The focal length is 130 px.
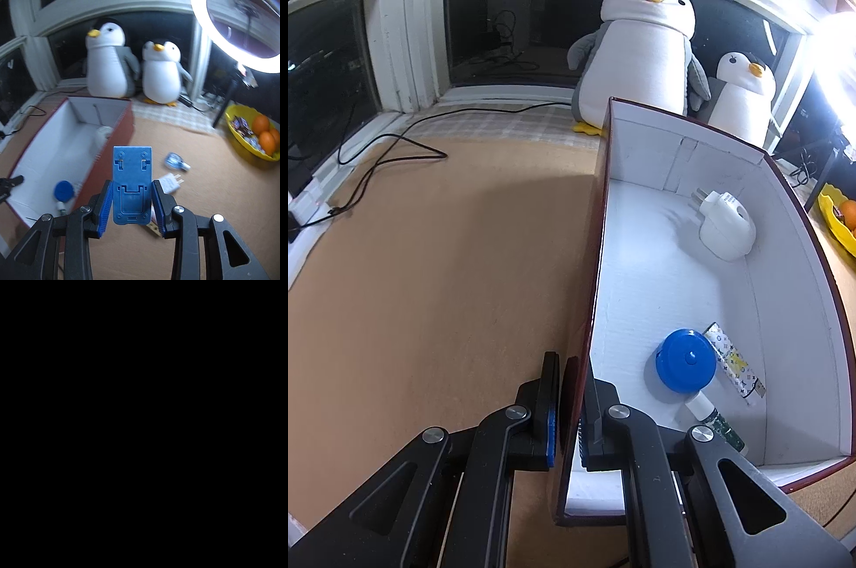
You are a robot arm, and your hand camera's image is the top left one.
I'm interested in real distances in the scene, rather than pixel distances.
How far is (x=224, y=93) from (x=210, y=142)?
17.0 cm

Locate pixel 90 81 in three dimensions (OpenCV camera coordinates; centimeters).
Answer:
(-17.1, -20.7, 40.9)

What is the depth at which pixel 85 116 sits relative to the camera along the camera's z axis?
363mm

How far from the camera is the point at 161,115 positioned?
0.398 m

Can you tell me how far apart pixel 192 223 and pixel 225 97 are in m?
0.414

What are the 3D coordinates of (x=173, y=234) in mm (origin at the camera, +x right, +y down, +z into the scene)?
(20, 53, 60)

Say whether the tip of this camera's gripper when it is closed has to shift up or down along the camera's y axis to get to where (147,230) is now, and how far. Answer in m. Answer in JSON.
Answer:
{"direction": "down", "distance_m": 0.122}

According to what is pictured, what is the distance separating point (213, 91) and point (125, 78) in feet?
0.940

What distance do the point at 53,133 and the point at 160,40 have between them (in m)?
0.384

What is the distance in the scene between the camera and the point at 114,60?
34.3 centimetres

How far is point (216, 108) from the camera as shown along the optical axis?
1.380 ft

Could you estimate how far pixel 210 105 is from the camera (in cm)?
43.1

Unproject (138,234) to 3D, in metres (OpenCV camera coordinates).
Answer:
(0.000, 0.174, 0.202)

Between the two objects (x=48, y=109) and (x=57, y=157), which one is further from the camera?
(x=48, y=109)

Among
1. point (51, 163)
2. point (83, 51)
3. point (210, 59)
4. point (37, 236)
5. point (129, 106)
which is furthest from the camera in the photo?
point (83, 51)

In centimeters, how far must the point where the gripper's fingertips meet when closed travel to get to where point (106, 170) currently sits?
11.0

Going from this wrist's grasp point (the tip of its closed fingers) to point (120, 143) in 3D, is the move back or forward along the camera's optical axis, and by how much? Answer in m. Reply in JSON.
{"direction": "forward", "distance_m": 0.145}

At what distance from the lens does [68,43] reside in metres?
0.423

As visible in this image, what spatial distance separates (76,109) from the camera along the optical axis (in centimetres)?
34.3

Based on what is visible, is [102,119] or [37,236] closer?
[37,236]

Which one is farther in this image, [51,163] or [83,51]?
[83,51]

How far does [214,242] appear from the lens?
46 mm

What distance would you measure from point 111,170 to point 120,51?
34.0cm

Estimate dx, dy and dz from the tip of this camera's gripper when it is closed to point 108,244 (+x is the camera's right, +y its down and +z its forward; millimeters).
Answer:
(-50, 150, 61)

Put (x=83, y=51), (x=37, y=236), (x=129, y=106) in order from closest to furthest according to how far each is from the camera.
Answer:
(x=37, y=236) < (x=129, y=106) < (x=83, y=51)

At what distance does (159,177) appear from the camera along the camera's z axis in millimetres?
274

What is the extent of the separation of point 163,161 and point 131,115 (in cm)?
12.9
